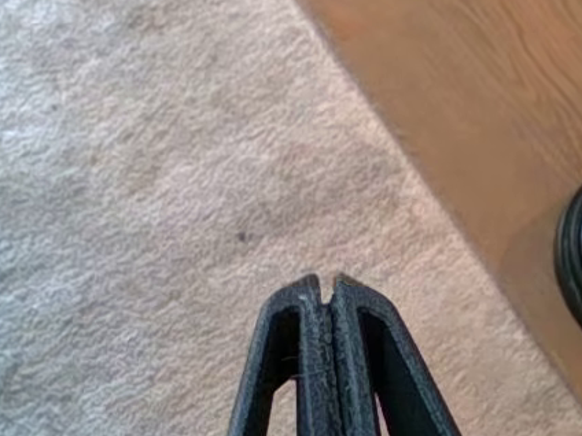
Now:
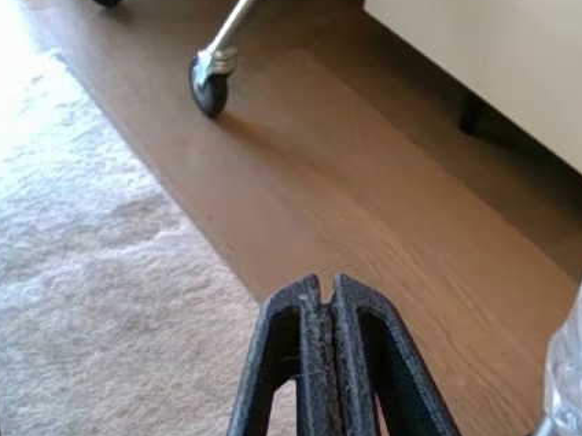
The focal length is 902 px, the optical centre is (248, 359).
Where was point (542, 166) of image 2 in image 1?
out of view
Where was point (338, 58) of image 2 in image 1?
out of view
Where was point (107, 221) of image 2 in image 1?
out of view
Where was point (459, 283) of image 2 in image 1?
out of view
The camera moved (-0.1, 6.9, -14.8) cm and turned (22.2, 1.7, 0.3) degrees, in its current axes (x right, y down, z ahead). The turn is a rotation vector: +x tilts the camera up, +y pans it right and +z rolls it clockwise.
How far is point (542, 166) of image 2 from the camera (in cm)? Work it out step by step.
Match in image 1: out of view, so can't triangulate
Depth ≈ 144.1 cm
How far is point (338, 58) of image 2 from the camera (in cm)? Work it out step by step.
Match in image 1: out of view, so can't triangulate
Depth ≈ 162.8 cm
